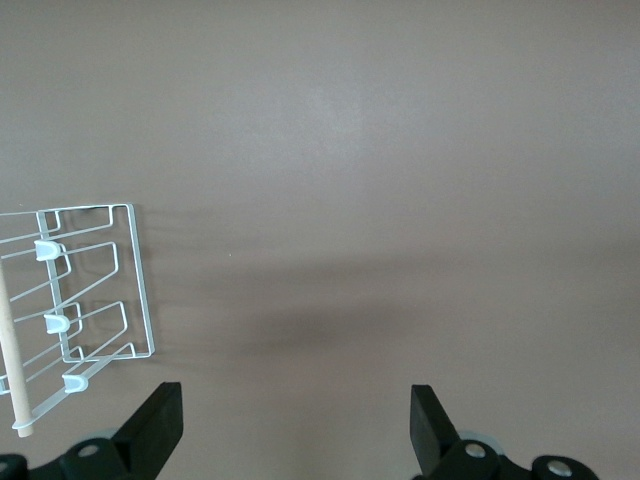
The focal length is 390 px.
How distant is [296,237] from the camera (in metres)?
0.554

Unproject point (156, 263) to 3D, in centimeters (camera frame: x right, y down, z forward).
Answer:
(-24.2, 2.8, 56.2)

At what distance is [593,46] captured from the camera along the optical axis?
1.667 feet

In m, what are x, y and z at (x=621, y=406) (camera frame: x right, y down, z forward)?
(0.456, 0.248, 0.588)

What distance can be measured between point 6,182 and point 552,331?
2.689ft

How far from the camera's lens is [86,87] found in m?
0.524

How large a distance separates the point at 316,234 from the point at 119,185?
11.30 inches

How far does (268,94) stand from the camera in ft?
1.716

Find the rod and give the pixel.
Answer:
(11, 366)

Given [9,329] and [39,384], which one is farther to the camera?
[39,384]

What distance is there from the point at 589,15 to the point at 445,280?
39.4cm

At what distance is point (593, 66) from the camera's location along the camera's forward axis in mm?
512

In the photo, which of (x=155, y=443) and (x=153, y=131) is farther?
(x=153, y=131)

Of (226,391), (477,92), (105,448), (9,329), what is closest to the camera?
(105,448)

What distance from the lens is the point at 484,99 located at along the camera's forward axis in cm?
52.1

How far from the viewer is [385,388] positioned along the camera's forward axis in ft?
1.930

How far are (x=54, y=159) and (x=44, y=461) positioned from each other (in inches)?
18.71

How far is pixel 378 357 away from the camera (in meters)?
0.581
